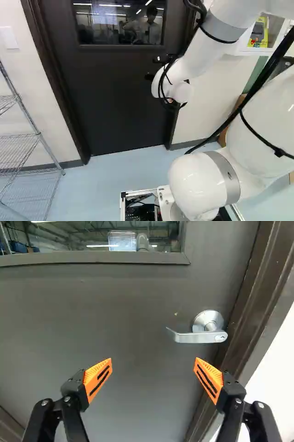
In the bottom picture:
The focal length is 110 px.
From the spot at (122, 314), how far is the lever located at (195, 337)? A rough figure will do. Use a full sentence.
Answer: The distance from the spot at (122, 314) to the lever located at (195, 337) is 19 centimetres.
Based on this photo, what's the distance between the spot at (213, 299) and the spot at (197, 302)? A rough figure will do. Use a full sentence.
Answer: As the crow flies, the spot at (213, 299) to the spot at (197, 302) is 4 centimetres.
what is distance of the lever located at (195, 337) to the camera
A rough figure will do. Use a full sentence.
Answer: Looking through the camera, the lever located at (195, 337) is about 25 centimetres away.
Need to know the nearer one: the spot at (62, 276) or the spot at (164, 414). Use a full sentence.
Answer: Looking at the spot at (62, 276) and the spot at (164, 414), the camera sits closer to the spot at (62, 276).
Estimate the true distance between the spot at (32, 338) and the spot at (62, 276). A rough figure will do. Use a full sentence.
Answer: The real-world distance between the spot at (32, 338) and the spot at (62, 276) is approximately 21 centimetres.
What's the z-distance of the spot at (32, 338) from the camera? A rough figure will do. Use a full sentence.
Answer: The picture puts the spot at (32, 338) at a depth of 31 centimetres.
